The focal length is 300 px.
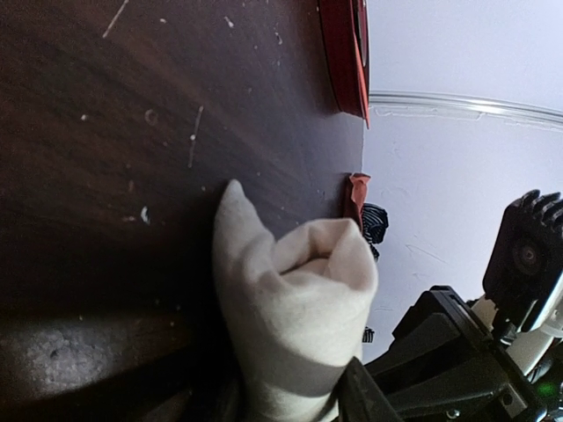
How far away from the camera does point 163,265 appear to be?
67 mm

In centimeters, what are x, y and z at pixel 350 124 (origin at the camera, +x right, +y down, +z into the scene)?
(9.4, -14.7, 43.5)

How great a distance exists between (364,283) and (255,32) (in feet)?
0.335

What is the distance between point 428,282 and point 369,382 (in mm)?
698

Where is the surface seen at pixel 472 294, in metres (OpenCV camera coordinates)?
(0.467, 0.192, 0.641)

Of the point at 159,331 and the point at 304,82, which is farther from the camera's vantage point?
the point at 304,82

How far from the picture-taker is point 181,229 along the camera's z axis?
73 mm

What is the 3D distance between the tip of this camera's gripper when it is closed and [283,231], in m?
0.077

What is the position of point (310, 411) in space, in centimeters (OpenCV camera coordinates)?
(0.6, 5.6, 7.3)

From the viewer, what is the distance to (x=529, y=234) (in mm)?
95

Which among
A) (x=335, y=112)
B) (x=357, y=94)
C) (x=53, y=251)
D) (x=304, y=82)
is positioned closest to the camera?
(x=53, y=251)

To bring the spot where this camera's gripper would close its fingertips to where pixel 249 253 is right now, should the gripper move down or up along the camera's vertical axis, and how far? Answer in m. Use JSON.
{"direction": "up", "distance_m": 0.043}

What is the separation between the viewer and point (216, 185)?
89 millimetres

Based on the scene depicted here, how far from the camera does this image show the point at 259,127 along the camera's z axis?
0.117 m

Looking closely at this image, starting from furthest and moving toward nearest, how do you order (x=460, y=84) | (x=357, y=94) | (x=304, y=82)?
(x=460, y=84)
(x=357, y=94)
(x=304, y=82)

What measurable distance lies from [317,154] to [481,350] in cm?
17.1

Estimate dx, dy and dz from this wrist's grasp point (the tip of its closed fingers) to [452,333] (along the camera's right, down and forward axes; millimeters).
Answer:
(80, 5, 32)

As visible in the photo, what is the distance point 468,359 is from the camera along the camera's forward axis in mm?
111

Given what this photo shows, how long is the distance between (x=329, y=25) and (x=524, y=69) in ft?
2.610

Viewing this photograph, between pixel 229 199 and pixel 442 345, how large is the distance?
11.9 cm

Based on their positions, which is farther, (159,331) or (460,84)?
(460,84)

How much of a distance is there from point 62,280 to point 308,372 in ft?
0.198

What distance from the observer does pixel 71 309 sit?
41 mm

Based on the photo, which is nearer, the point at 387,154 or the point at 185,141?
the point at 185,141

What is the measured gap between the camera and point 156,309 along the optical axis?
6.4 cm

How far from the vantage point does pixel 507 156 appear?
0.658 metres

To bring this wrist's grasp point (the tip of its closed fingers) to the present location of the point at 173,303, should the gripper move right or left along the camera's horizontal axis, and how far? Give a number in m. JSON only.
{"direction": "left", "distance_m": 0.031}
